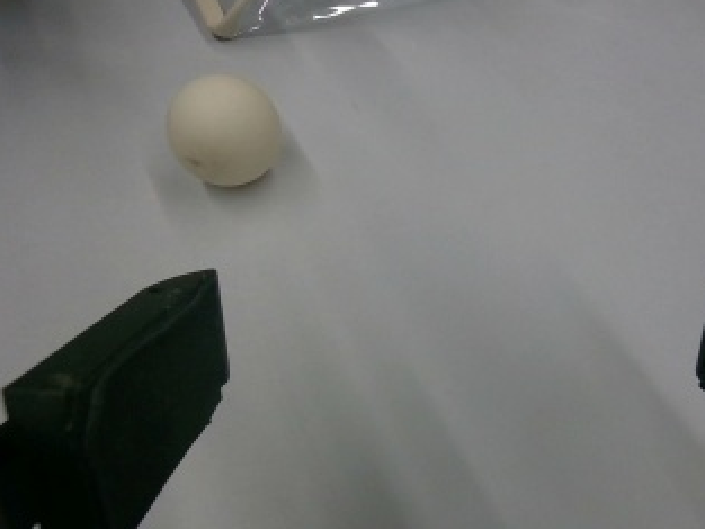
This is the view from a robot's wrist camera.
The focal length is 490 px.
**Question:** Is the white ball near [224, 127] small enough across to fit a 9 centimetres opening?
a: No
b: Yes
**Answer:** b

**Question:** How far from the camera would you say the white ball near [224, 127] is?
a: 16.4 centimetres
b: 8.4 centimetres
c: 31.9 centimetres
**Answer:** a

